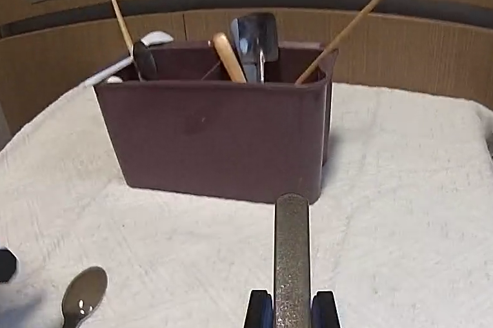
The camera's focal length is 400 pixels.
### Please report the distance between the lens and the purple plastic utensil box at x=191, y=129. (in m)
0.284 m

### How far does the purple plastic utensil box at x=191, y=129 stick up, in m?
0.102 m

